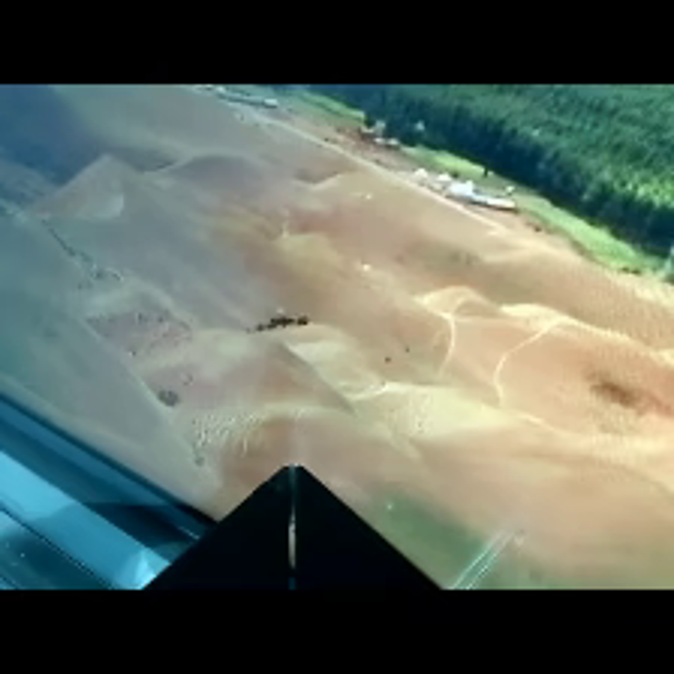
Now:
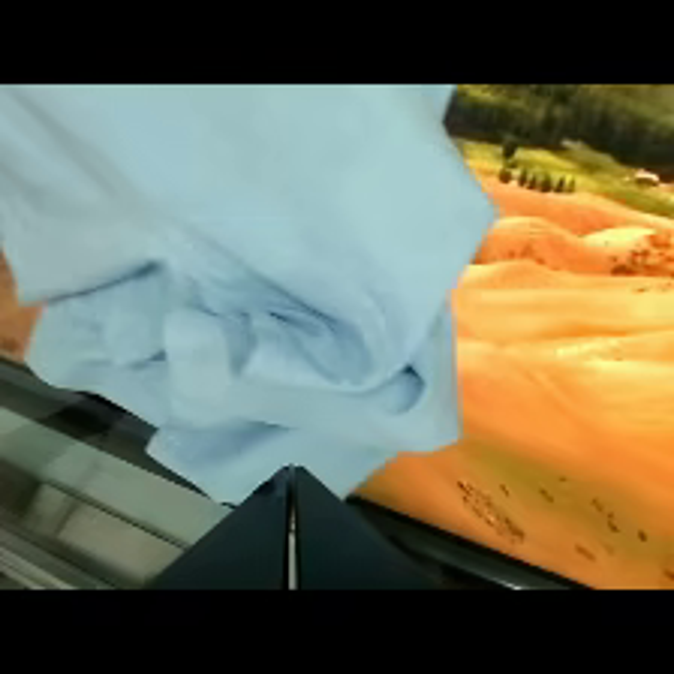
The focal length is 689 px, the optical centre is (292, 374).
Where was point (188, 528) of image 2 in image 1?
out of view
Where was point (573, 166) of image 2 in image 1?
out of view
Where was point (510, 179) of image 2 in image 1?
out of view
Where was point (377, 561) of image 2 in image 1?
on the gripper
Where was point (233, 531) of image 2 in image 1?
on the gripper
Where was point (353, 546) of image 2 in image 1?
on the gripper
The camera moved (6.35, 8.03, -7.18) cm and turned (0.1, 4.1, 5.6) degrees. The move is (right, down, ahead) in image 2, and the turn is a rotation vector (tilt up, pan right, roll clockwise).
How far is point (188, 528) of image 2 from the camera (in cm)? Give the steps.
Match in image 1: out of view, so can't triangulate
Depth ≈ 46.4 cm
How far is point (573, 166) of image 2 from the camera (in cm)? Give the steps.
Match in image 1: out of view, so can't triangulate
Depth ≈ 32.8 cm
